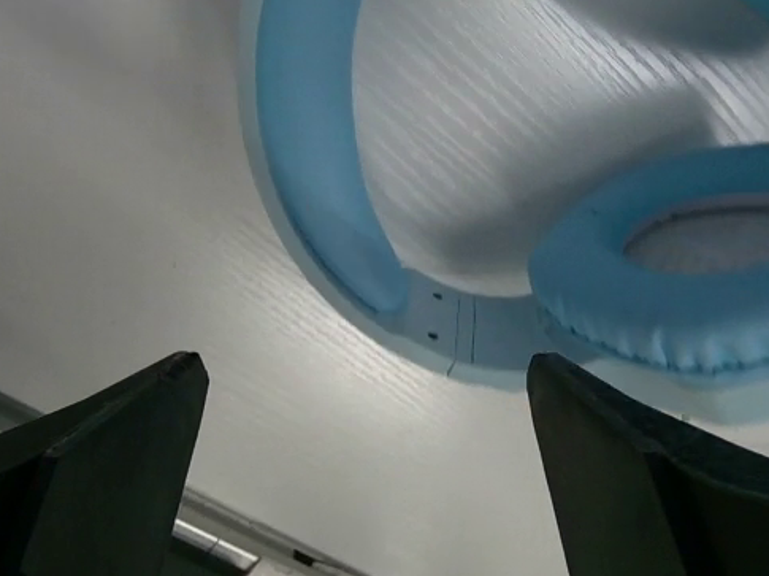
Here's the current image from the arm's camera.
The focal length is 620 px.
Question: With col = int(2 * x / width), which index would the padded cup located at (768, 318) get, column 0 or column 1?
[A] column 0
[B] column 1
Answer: B

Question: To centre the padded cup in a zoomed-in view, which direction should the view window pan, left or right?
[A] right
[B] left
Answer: A

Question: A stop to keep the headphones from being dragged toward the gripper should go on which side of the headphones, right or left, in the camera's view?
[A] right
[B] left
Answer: B

